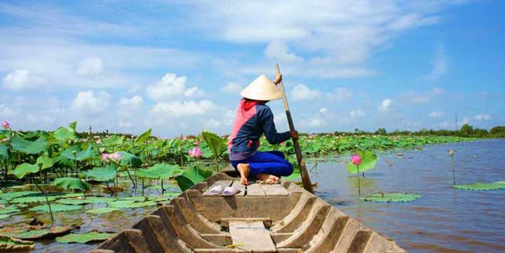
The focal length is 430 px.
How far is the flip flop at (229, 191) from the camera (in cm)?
353.9
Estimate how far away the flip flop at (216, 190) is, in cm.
356.4
